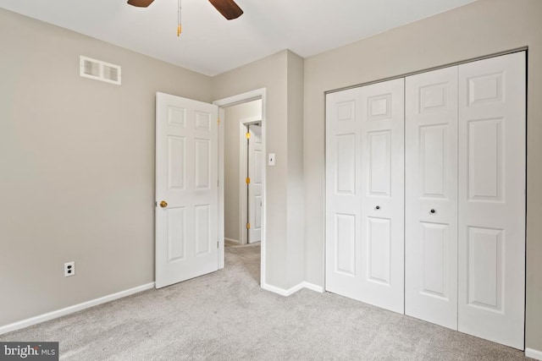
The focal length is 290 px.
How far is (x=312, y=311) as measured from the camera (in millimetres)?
2523

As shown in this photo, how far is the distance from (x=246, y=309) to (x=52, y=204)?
1.85 m

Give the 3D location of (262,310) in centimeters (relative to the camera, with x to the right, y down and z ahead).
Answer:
(-8, 114, 254)

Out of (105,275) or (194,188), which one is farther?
(194,188)

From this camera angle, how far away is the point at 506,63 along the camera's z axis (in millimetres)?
1996

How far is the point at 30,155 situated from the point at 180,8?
1.63 m

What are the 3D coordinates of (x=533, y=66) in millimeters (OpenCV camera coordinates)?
(1702, -743, 1893)

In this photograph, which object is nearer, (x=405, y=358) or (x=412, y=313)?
(x=405, y=358)

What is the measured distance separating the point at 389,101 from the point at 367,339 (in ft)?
6.26

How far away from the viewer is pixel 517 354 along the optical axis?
192 cm

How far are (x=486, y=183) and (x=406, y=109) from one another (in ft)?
2.66

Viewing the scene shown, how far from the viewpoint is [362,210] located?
2.71m

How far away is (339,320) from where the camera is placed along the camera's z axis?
2361mm

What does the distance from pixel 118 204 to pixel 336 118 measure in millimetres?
2269

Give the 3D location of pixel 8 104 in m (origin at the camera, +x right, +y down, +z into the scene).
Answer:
(-1.98, -0.57, 2.19)

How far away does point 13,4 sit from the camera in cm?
212

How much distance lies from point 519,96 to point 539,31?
1.35 feet

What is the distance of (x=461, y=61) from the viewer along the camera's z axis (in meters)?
2.16

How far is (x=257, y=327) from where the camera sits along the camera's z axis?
2.26 m

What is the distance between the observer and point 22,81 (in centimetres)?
226

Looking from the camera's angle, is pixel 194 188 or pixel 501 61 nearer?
pixel 501 61

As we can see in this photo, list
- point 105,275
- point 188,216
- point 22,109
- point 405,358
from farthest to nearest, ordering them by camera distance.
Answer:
point 188,216
point 105,275
point 22,109
point 405,358

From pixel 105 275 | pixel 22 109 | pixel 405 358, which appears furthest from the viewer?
pixel 105 275
